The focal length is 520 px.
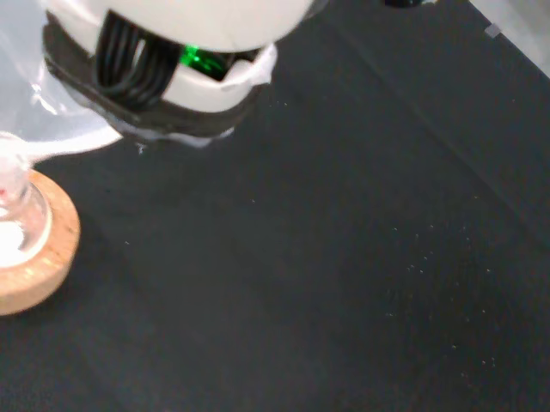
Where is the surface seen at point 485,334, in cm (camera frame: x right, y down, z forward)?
(16.5, 10.2, 42.2)

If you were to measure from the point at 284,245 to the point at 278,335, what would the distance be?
68mm

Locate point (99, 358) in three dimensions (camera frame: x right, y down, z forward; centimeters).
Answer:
(-9.5, 8.1, 28.3)

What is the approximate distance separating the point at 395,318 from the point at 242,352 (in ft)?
0.421

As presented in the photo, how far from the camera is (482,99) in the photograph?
0.619m

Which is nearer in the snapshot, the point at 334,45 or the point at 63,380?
the point at 63,380

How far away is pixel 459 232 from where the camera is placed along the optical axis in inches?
18.67

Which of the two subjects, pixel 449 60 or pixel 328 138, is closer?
pixel 328 138

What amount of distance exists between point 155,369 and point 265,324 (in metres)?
0.076

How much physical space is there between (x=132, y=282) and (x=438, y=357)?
22.7 centimetres

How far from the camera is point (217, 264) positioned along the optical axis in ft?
1.132

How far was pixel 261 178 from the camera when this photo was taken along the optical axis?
0.401m

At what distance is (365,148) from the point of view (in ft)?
1.563

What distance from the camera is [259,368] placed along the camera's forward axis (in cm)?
32.0

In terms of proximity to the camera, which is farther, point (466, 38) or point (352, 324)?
point (466, 38)

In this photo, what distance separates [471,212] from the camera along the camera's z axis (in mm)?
497

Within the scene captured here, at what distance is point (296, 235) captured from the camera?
1.272 feet

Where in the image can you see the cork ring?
(35, 257)
